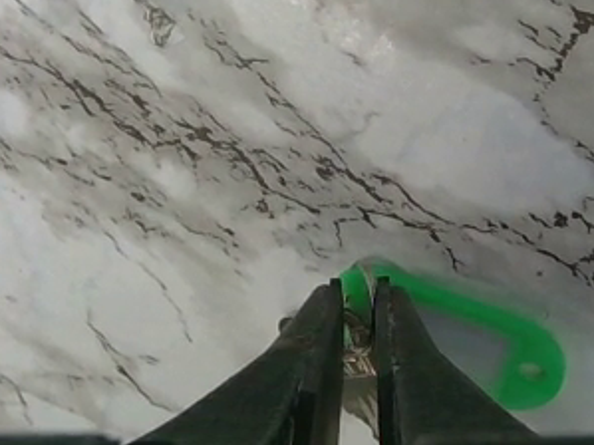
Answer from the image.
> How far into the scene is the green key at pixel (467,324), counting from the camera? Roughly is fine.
Looks like 6 in.
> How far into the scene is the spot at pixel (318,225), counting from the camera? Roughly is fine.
Looks like 6 in.
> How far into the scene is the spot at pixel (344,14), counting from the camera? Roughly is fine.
Looks like 5 in.
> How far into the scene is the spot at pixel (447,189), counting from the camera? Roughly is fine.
Looks like 6 in.
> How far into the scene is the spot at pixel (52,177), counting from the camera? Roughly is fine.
Looks like 7 in.
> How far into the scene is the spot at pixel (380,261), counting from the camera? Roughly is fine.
Looks like 6 in.
